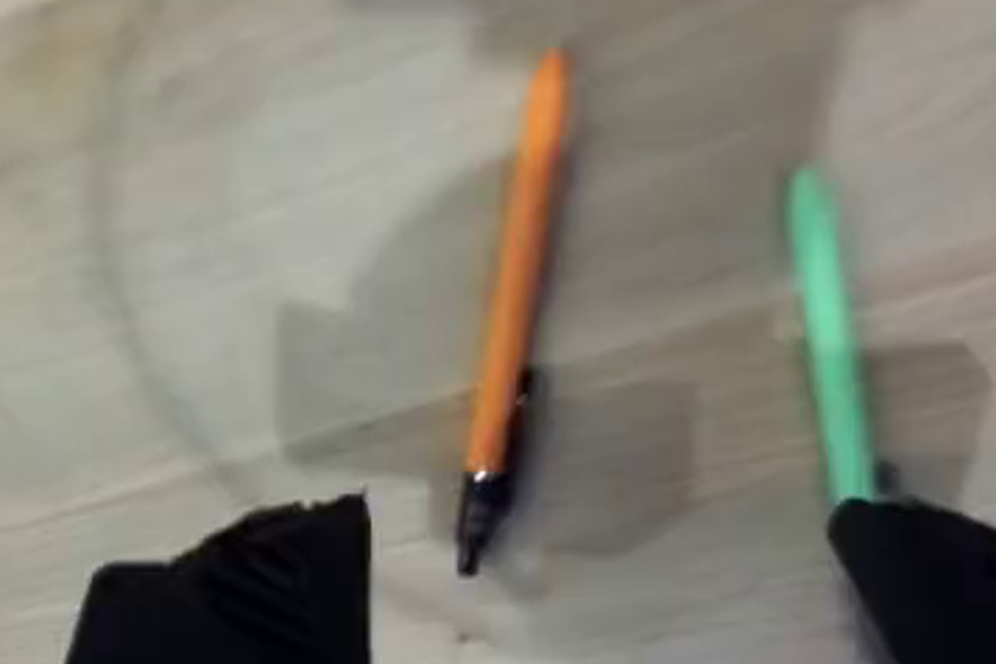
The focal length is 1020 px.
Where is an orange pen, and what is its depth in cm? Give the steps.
Position in the image: (503, 378)
Edge pixels: (473, 574), (555, 50)
Size in pixels = sqrt((555 - 473)^2 + (574 - 50)^2) = 530 px
True size ≈ 14.3 cm
Depth = focal length * true size / size in pixels = 1020 * 14.3 / 530 = 27.5 cm
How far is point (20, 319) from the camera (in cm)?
30.1
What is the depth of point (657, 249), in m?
0.265
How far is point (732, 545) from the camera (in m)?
0.288
